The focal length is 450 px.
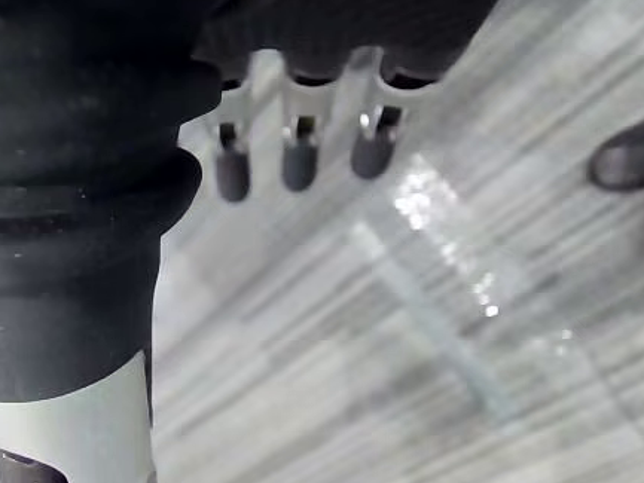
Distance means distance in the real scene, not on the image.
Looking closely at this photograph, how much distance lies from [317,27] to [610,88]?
58.0 centimetres

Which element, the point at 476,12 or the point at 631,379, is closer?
the point at 476,12

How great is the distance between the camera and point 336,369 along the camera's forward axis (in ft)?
2.343

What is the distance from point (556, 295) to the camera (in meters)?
0.603

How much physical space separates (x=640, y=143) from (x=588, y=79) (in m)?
0.090

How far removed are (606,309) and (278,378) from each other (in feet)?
1.525

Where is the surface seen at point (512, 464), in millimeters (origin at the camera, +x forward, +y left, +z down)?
(655, -257, 305)

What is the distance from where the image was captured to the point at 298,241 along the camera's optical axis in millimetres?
699

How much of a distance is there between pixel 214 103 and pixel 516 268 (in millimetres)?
613

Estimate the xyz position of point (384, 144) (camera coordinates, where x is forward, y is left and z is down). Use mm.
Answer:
(227, -30, -47)

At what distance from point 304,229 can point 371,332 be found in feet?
0.601

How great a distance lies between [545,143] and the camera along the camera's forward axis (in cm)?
57.7

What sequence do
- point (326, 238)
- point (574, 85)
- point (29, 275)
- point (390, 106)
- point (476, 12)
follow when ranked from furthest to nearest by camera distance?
point (326, 238), point (574, 85), point (390, 106), point (476, 12), point (29, 275)

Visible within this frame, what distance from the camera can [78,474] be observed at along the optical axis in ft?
0.227

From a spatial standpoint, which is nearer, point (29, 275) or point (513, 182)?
point (29, 275)

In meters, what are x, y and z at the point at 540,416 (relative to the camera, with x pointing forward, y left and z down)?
(0.635, -0.284, 0.231)

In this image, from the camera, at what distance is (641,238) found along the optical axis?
566mm

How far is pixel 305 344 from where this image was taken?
725mm

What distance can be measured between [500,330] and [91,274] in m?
0.642

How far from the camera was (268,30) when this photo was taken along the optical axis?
0.081 m

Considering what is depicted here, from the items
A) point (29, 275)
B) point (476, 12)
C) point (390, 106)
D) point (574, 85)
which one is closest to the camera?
point (29, 275)

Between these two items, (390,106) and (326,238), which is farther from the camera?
(326,238)

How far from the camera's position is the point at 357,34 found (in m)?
0.094
